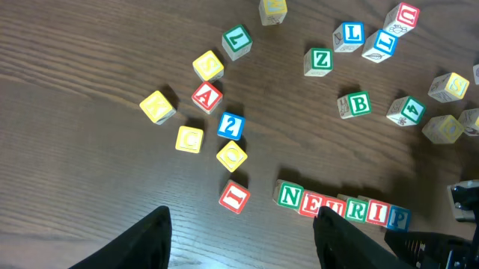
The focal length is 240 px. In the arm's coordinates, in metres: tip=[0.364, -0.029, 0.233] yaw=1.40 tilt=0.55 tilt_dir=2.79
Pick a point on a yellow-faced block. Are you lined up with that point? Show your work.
Yellow-faced block: pixel (232, 156)
Spot straight below the gripper: (220, 174)
Offset right in the picture ≈ 0.013 m
Offset up in the picture ≈ 0.025 m
Picture right, in the arm's axes = (cos(yaw), sin(yaw)) = (cos(1.40), sin(1.40)) = (0.170, 0.985)
Picture up, in the arm's axes = (-sin(yaw), cos(yaw)) = (-0.985, 0.170)
Move = offset right × picture right + offset up × picture up = 0.013 × (0.170, 0.985) + 0.025 × (-0.985, 0.170) = (-0.022, 0.017) m
Target = tip + move = (0.364, -0.029) + (-0.022, 0.017) = (0.342, -0.012) m
Distance to move = √((-0.022)² + 0.017²) = 0.028 m
Lined up (within 0.02 m)? 0.028 ≥ 0.02, so no
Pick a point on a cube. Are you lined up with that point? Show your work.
Cube: pixel (406, 111)
Spot straight below the gripper: (220, 174)
Offset right in the picture ≈ 0.252 m
Offset up in the picture ≈ 0.089 m
Picture right, in the arm's axes = (cos(yaw), sin(yaw)) = (cos(1.40), sin(1.40)) = (0.170, 0.985)
Picture up, in the arm's axes = (-sin(yaw), cos(yaw)) = (-0.985, 0.170)
Move = offset right × picture right + offset up × picture up = 0.252 × (0.170, 0.985) + 0.089 × (-0.985, 0.170) = (-0.045, 0.263) m
Target = tip + move = (0.364, -0.029) + (-0.045, 0.263) = (0.319, 0.234) m
Distance to move = √((-0.045)² + 0.263²) = 0.267 m
Lined up (within 0.02 m)? 0.267 ≥ 0.02, so no
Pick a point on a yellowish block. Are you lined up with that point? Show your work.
Yellowish block: pixel (208, 66)
Spot straight below the gripper: (220, 174)
Offset right in the picture ≈ -0.020 m
Offset up in the picture ≈ 0.139 m
Picture right, in the arm's axes = (cos(yaw), sin(yaw)) = (cos(1.40), sin(1.40)) = (0.170, 0.985)
Picture up, in the arm's axes = (-sin(yaw), cos(yaw)) = (-0.985, 0.170)
Move = offset right × picture right + offset up × picture up = -0.020 × (0.170, 0.985) + 0.139 × (-0.985, 0.170) = (-0.140, 0.004) m
Target = tip + move = (0.364, -0.029) + (-0.140, 0.004) = (0.224, -0.025) m
Distance to move = √((-0.140)² + 0.004²) = 0.140 m
Lined up (within 0.02 m)? 0.140 ≥ 0.02, so no
